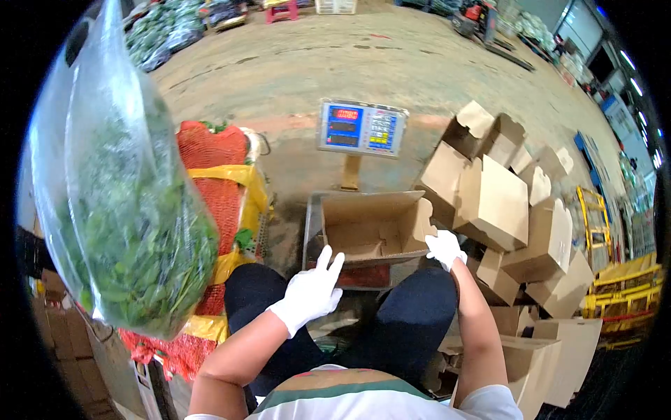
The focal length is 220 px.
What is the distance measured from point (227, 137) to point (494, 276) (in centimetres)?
94.5

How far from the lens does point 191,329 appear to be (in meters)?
0.341

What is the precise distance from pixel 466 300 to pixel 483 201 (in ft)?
1.132

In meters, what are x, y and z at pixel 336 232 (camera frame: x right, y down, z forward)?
(-0.021, 0.056, 0.687)

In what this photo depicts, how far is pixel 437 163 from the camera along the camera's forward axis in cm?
73.9

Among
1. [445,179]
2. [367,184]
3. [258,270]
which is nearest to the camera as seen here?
[258,270]

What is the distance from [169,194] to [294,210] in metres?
0.568

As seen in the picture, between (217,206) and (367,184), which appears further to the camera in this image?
(367,184)

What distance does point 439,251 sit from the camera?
429 millimetres

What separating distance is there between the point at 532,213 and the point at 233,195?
0.977m

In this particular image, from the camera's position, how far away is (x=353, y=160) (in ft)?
2.406

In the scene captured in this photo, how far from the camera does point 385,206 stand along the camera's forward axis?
600 mm

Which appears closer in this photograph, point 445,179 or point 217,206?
point 217,206

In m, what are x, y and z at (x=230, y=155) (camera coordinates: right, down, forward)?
(-0.255, -0.135, 0.430)

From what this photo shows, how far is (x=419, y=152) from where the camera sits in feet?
2.969

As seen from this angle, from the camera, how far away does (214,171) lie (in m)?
0.408

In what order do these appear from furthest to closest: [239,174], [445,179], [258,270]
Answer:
1. [445,179]
2. [239,174]
3. [258,270]

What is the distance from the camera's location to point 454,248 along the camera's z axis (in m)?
0.417

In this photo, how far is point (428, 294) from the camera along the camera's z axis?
444 millimetres

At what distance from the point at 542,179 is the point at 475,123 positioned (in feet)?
1.358

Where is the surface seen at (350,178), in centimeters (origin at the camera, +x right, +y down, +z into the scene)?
(3.1, -13.1, 77.5)

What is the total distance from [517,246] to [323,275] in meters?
0.641
